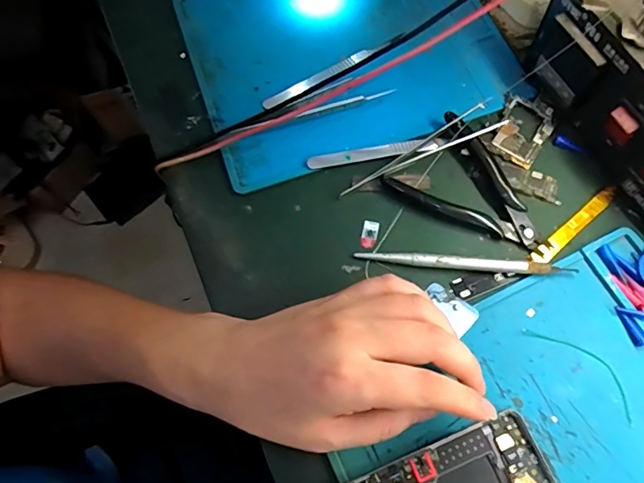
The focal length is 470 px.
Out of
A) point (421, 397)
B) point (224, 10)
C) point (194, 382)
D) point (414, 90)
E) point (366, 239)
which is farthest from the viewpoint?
point (224, 10)

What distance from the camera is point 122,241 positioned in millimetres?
1174

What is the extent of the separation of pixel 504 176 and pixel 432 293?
0.337 ft

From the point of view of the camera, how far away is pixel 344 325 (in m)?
0.243

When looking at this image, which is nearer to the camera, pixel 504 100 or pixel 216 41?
pixel 504 100

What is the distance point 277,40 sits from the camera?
15.35 inches

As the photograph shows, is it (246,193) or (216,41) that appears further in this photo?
(216,41)

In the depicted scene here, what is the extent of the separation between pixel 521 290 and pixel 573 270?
1.51 inches

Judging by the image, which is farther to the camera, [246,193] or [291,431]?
[246,193]

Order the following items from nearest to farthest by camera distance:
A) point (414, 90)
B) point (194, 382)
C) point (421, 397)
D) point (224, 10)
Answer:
point (421, 397)
point (194, 382)
point (414, 90)
point (224, 10)

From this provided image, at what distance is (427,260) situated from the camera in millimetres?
309

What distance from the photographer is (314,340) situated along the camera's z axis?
24.2cm

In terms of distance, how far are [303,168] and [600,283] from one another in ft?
0.712

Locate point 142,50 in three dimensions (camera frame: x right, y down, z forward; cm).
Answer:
(-15.1, -16.1, 41.2)

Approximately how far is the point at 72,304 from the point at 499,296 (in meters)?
0.284

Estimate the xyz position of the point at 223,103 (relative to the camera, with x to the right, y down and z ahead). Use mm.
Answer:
(-76, -108, 376)

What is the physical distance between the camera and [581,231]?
12.43 inches

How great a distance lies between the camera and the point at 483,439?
26.8 centimetres

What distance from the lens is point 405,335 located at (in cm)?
24.3

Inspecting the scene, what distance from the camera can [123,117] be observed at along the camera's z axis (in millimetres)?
1113

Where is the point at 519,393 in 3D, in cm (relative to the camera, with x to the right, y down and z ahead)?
(11.9, 9.2, 27.8)

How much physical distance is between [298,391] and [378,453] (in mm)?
76

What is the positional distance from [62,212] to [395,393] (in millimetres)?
1161
